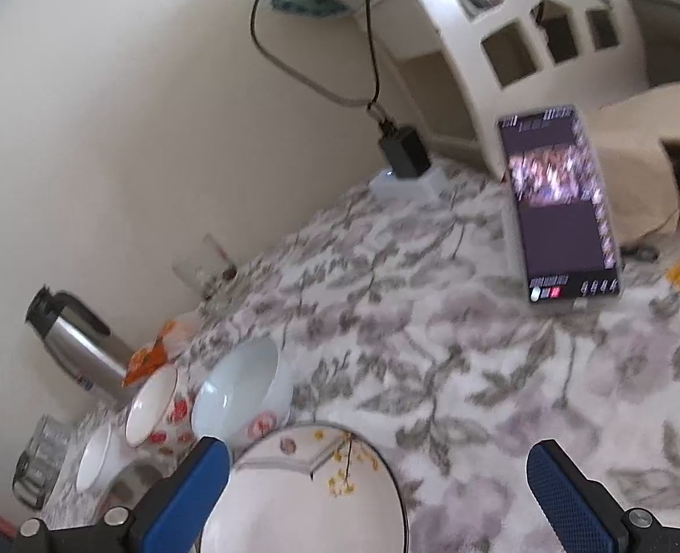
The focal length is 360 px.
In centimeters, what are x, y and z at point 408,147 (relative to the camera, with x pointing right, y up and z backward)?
(8.2, 16.6, -42.9)

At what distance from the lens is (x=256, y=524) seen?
23.1 centimetres

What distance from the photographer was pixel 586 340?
198 mm

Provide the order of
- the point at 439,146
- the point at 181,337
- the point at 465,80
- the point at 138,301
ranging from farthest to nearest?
the point at 138,301, the point at 439,146, the point at 181,337, the point at 465,80

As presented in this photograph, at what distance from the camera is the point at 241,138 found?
23.42 inches

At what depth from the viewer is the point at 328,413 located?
0.930 ft

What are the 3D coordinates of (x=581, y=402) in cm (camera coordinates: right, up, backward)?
(14.7, -7.2, -17.3)

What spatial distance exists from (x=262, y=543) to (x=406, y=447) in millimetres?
140

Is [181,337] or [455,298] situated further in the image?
[181,337]

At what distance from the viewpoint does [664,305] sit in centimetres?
17.5

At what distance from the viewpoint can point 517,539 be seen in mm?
137

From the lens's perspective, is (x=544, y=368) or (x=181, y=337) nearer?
(x=544, y=368)

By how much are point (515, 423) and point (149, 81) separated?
0.71 m

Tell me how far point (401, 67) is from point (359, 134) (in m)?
0.15

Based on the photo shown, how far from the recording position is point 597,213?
0.683ft

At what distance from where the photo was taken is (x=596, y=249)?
0.21 m

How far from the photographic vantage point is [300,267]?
20.29 inches

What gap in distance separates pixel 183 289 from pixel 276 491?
52.8cm

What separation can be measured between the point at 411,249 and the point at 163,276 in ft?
1.67

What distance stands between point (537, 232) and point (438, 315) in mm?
109

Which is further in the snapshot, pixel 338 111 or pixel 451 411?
pixel 338 111

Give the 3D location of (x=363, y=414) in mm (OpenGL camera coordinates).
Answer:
(17, -107, -262)

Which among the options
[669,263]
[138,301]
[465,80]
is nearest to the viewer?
[669,263]
